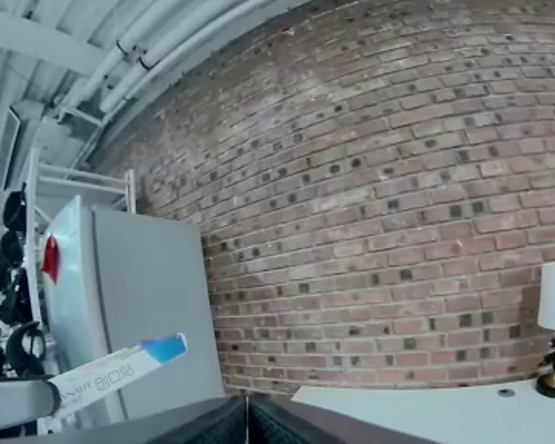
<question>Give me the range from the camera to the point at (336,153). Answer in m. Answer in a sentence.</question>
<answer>The point at (336,153) has a depth from the camera of 0.880 m.</answer>
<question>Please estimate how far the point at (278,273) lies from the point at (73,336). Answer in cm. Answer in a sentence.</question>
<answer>The direct distance between the point at (278,273) and the point at (73,336) works out to 77.5 cm.</answer>
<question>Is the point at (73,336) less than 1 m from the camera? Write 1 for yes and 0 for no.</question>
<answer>1</answer>
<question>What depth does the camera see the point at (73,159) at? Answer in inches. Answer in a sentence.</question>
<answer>The estimated depth of the point at (73,159) from the camera is 65.3 in.</answer>
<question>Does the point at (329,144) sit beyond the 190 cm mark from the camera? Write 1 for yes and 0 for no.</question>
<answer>0</answer>
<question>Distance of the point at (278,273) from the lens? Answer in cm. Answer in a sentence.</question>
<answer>The point at (278,273) is at a depth of 90.8 cm.</answer>
